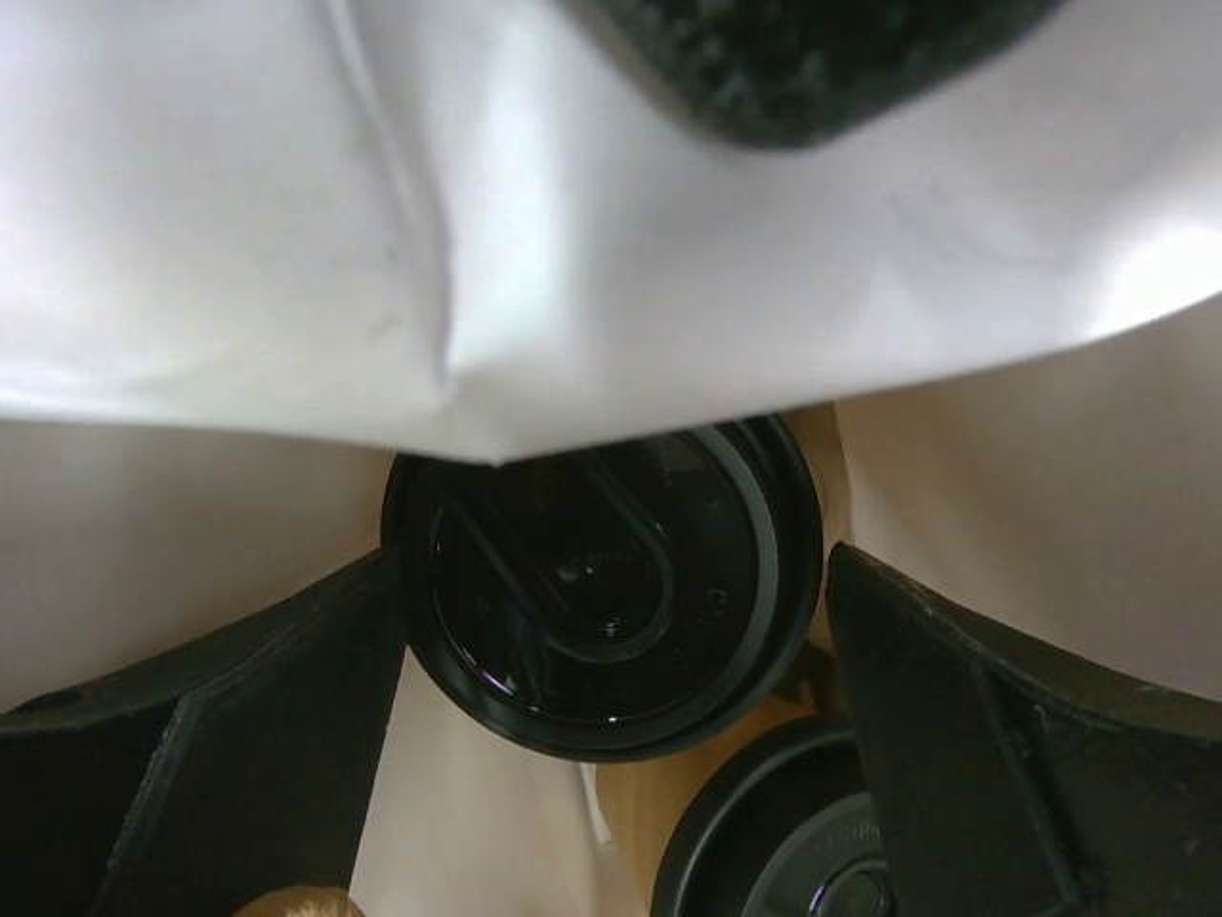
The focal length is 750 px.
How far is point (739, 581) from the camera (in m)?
0.138
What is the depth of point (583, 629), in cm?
14.0
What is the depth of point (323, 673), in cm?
10.4
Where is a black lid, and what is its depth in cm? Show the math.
Location: (613, 597)
Opposite edges: (414, 619), (820, 575)
Span in pixels = √((820 - 414)² + (619 - 575)²) = 408 px
Real span ≈ 7.6 cm
Depth = focal length · real span / span in pixels = 750 · 7.6 / 408 = 14.0 cm
